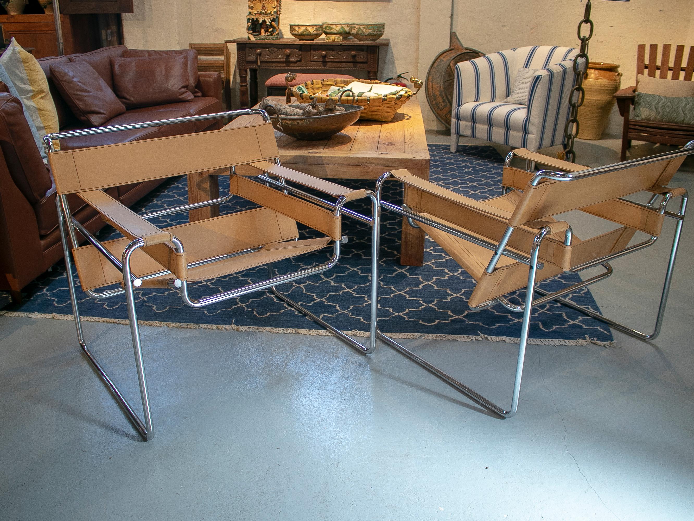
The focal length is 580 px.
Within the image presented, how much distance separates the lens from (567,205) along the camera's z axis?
4.74 feet

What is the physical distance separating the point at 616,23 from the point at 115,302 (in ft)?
16.8

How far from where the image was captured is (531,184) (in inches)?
52.1

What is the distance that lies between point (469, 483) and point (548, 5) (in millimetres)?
5167

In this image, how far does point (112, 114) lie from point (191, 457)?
9.34ft

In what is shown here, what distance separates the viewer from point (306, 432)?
1597 millimetres

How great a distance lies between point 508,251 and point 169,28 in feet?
16.6

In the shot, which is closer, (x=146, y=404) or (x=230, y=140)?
(x=146, y=404)

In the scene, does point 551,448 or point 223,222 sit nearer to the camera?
point 551,448

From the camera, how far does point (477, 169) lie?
4.21 m

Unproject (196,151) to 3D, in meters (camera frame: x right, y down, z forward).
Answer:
(-0.50, -0.36, 1.92)

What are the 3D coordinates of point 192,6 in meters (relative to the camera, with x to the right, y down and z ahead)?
(-1.52, -2.49, 5.70)

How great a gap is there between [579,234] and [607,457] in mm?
1673

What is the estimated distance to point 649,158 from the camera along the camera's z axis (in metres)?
1.49

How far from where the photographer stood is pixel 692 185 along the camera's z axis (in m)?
3.86

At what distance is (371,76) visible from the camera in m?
5.48

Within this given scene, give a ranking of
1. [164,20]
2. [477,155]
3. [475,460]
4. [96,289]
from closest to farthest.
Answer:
[475,460]
[96,289]
[477,155]
[164,20]

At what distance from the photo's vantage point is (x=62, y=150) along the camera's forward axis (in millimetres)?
1758

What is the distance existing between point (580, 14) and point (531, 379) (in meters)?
4.67

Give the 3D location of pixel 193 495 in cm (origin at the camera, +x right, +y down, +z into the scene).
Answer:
(-37, 56, 139)

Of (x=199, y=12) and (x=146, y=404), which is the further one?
(x=199, y=12)

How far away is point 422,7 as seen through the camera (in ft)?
18.0

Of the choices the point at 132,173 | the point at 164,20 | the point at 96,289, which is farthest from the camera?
the point at 164,20
